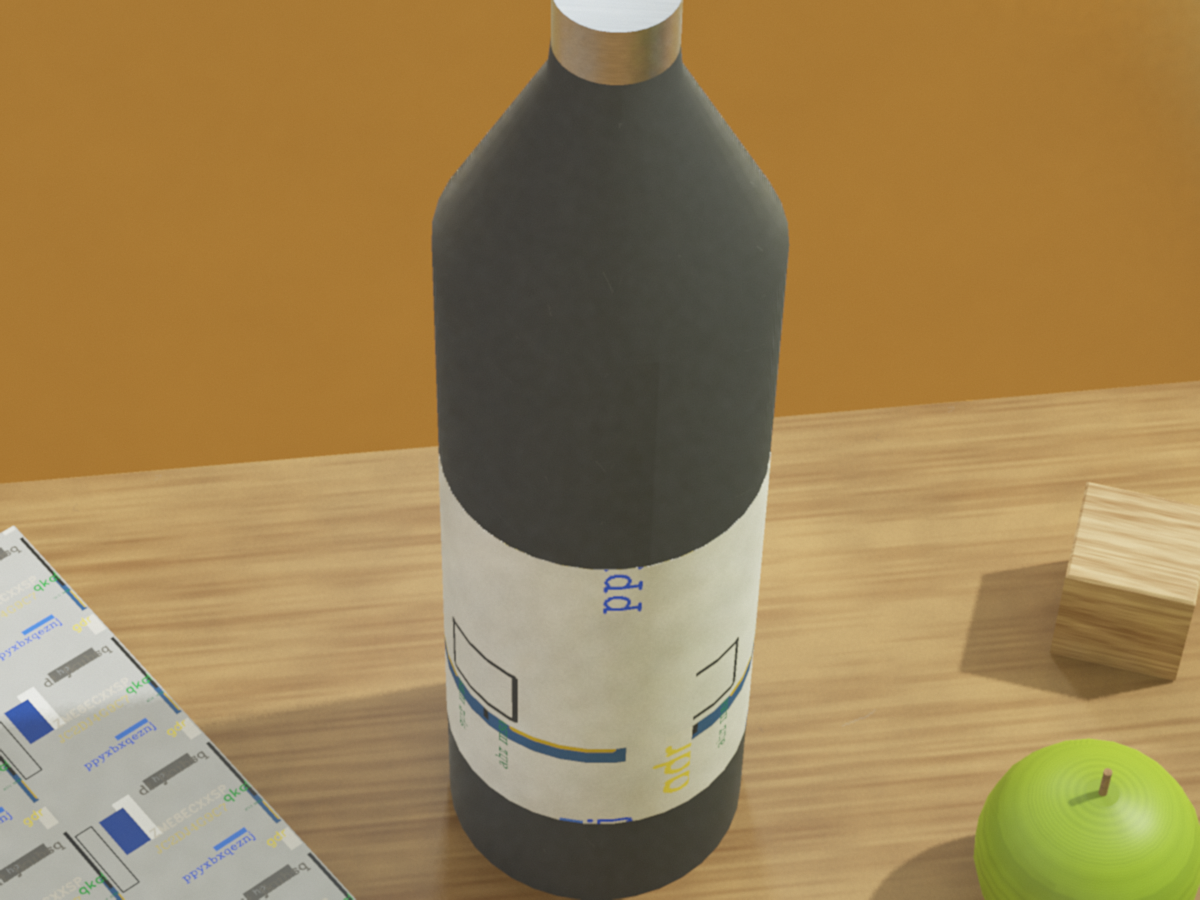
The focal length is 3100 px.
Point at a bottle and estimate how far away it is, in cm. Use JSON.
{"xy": [604, 459], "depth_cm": 75.9}
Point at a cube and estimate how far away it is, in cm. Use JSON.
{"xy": [1130, 582], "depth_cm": 94.0}
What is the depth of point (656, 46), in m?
0.700
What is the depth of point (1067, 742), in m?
0.887
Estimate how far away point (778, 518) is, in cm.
100.5
